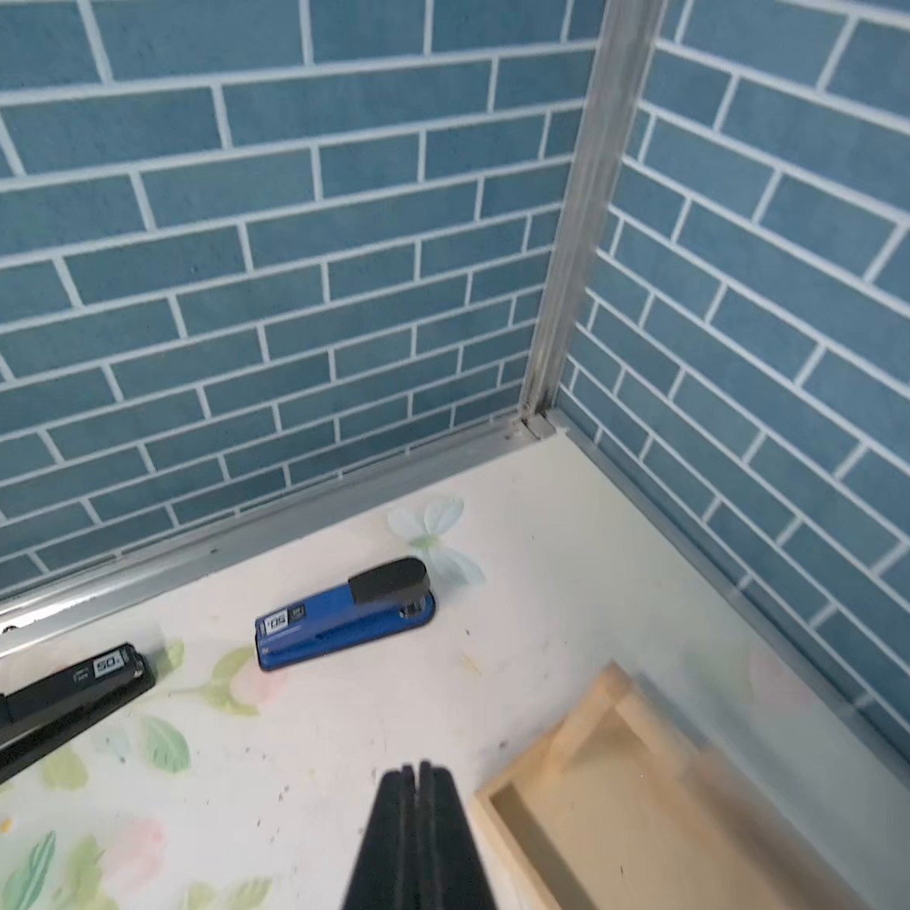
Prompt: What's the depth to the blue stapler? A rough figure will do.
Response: Depth: 44 centimetres.

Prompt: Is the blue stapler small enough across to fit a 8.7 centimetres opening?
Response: Yes

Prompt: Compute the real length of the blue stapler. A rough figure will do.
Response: Best guess, 15 centimetres.

